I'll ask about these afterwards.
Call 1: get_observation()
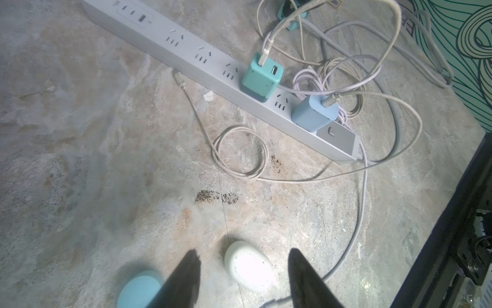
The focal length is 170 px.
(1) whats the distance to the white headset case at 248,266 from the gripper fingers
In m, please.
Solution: 0.117 m
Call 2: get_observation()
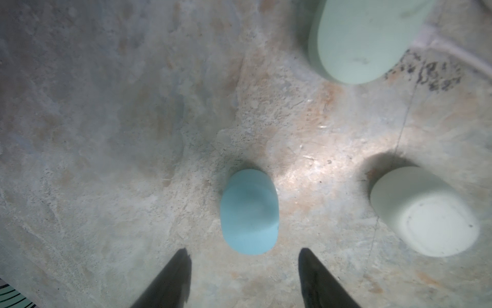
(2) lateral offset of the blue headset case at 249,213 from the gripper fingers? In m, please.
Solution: right by 0.004 m
